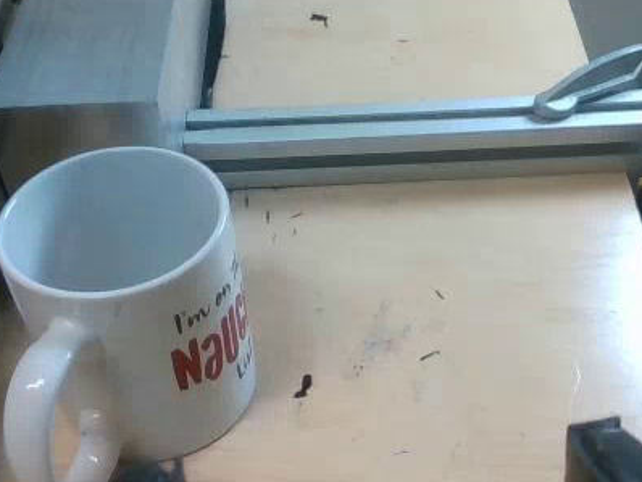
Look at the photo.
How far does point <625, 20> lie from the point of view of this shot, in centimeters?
128.2
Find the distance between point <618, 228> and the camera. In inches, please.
18.5
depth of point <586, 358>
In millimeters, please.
413
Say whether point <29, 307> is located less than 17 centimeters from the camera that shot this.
no
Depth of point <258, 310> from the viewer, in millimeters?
445
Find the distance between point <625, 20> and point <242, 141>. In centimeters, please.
93.5
